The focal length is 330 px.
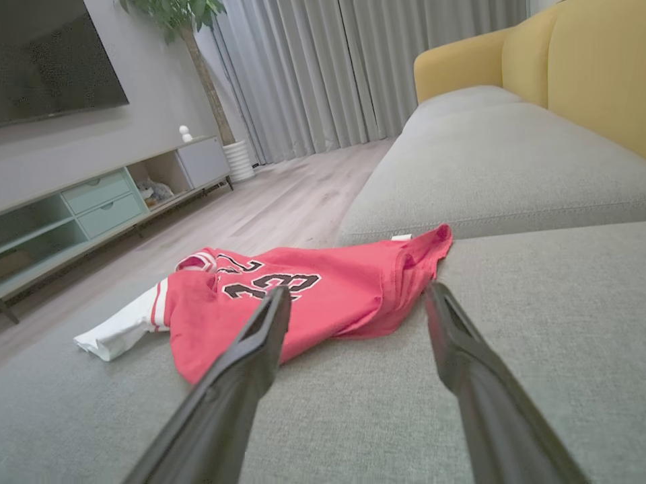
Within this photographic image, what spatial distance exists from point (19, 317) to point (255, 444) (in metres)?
2.112

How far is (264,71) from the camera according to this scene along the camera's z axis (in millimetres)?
3627

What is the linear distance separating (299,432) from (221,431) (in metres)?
0.149

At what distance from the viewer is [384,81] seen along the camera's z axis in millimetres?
3301

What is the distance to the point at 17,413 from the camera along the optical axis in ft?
1.015

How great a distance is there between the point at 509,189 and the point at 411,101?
311.9cm

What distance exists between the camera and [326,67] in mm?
3414

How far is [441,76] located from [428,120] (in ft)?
4.428

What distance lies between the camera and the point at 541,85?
1278mm

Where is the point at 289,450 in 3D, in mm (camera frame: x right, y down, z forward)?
(-20, 119, 183)

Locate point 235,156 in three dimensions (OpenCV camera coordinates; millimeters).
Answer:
(-810, -799, 3279)

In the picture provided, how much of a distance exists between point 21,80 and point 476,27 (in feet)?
10.739

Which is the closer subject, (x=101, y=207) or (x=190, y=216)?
(x=101, y=207)

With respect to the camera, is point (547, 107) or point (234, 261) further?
point (547, 107)

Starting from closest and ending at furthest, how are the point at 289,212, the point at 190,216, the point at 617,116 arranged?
1. the point at 617,116
2. the point at 289,212
3. the point at 190,216

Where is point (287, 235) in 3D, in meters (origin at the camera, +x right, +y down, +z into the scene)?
(-0.169, -0.028, 1.644)

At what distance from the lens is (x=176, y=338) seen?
298 millimetres

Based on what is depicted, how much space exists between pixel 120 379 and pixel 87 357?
94 millimetres

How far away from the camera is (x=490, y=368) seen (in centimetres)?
7.1

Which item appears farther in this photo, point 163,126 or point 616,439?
point 163,126

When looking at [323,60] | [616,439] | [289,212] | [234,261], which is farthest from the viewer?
[323,60]

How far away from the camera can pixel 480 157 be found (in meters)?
0.651

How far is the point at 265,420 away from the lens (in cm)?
20.6
